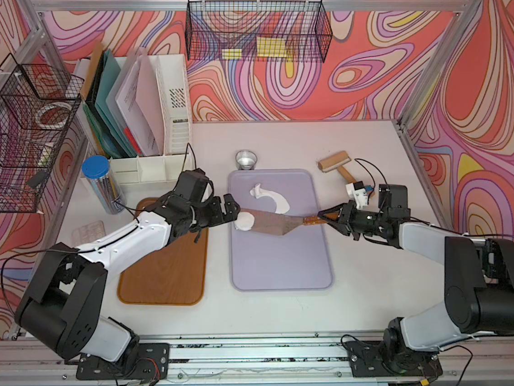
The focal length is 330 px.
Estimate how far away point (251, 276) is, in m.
0.872
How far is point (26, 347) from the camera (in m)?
0.785
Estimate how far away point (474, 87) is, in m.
0.877
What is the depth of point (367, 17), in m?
0.973
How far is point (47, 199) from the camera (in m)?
1.023
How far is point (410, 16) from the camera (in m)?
0.958
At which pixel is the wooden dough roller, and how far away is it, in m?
(335, 162), 1.097 m
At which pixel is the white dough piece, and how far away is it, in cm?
(281, 206), 100.0 cm
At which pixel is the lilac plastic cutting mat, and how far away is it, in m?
(295, 260), 0.894 m
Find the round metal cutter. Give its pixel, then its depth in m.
(245, 159), 1.114 m
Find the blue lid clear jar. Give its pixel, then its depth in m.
(106, 187), 0.893 m
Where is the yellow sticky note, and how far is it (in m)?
(266, 46), 0.917 m
